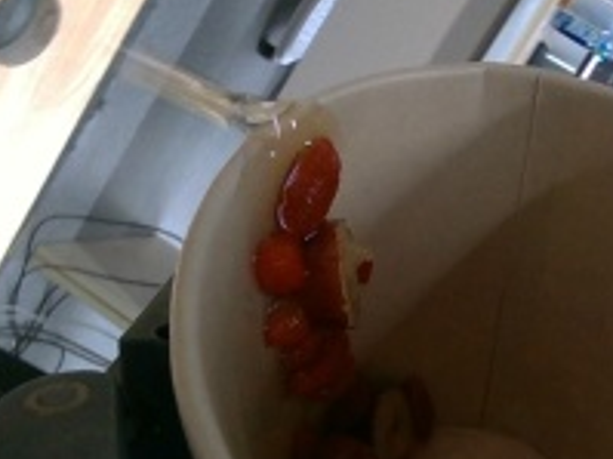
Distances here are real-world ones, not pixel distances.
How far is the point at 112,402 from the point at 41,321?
190.6 cm

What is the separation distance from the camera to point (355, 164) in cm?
10.0

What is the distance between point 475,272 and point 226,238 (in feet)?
0.205

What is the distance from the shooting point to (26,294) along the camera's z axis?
1.813m

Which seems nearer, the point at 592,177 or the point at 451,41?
the point at 592,177

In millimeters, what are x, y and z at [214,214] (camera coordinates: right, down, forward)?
(-10, -2, 80)

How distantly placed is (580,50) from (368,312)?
5.723 ft

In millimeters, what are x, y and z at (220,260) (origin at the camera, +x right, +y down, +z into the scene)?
(-10, 4, 80)

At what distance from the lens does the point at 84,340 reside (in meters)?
1.840

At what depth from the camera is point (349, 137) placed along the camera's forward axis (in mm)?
96

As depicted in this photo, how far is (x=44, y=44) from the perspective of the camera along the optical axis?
1.365 ft

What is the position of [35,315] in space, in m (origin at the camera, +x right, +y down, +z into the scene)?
(-0.681, 0.220, 1.847)

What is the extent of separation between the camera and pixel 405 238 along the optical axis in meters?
0.117

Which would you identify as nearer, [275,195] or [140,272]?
[275,195]

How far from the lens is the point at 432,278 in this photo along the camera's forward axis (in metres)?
0.126

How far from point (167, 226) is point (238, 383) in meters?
2.157

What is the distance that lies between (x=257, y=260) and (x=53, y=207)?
1717 millimetres

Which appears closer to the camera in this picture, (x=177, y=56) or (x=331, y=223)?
(x=331, y=223)

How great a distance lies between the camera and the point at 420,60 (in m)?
1.417

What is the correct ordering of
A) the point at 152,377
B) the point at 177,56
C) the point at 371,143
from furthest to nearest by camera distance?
the point at 177,56 > the point at 371,143 > the point at 152,377

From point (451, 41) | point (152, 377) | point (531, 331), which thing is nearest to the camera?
point (152, 377)

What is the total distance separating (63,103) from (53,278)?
134.4cm

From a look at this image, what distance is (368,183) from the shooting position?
4.08 inches
